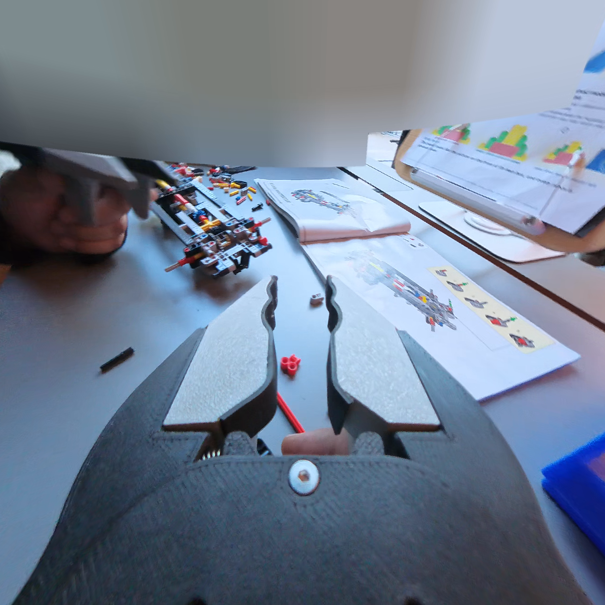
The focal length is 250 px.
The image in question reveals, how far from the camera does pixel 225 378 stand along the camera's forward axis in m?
0.07

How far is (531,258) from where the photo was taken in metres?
0.40

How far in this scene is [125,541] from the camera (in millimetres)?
42

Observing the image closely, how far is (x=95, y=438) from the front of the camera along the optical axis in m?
0.16

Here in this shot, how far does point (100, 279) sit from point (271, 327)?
0.820 feet

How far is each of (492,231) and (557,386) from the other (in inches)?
12.77

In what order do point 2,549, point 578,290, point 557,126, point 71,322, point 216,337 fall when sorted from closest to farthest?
point 216,337 → point 2,549 → point 71,322 → point 557,126 → point 578,290

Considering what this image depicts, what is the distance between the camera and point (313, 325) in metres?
0.25

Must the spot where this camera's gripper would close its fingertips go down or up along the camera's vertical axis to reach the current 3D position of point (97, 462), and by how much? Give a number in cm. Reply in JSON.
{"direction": "down", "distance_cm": 4.9}

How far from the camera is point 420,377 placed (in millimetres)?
76

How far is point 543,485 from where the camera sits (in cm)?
16.4

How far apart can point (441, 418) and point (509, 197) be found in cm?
40.8

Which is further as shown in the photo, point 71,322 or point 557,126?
point 557,126

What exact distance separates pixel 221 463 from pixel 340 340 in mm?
52

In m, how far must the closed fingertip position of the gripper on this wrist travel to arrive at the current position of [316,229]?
0.22

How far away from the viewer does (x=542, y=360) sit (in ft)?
0.79

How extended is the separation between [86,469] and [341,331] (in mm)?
77

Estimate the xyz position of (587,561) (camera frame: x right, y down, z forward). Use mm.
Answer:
(158, 144, 141)

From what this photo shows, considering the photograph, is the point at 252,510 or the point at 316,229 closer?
the point at 252,510

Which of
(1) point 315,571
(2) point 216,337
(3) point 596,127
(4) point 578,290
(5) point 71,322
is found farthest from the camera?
(4) point 578,290

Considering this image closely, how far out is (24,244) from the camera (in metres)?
0.26

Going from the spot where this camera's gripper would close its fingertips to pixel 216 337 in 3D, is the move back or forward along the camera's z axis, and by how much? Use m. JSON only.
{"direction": "back", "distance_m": 0.063}

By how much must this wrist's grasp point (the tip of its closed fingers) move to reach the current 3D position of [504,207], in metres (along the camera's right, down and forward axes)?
(0.267, -0.112, 0.182)

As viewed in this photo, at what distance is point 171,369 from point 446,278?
34.1cm

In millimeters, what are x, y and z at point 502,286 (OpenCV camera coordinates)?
(266, -22, 338)

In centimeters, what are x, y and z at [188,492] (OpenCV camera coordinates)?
(-2.1, 3.5, 4.7)
